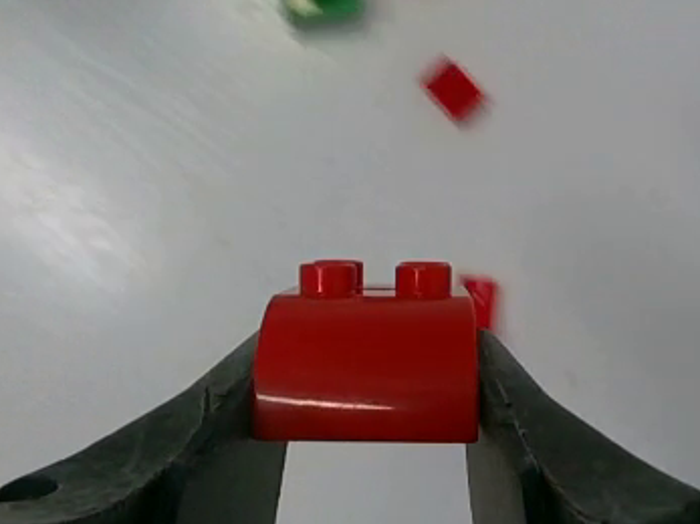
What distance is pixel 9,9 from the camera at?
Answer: Roughly 34.3 cm from the viewpoint.
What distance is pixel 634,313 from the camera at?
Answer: Roughly 34.3 cm from the viewpoint.
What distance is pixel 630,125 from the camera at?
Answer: Roughly 33.8 cm from the viewpoint.
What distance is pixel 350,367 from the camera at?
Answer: Roughly 11.4 cm from the viewpoint.
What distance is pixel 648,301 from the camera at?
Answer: Roughly 34.3 cm from the viewpoint.
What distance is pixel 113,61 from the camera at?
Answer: Roughly 34.3 cm from the viewpoint.
